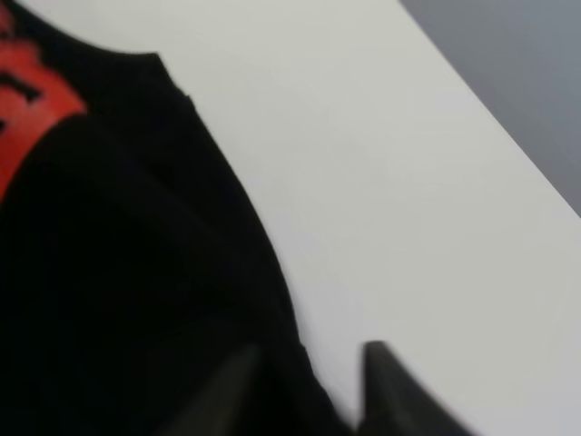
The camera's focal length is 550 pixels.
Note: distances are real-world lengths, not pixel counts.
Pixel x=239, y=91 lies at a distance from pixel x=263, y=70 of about 17 mm.
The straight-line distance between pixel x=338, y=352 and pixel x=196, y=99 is 124 mm.
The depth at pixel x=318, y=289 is 237 mm.
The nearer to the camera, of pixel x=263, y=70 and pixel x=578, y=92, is pixel x=263, y=70.
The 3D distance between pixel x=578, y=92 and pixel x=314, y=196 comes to 199 mm.
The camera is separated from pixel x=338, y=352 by 235 mm.
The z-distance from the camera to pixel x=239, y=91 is 243 mm.
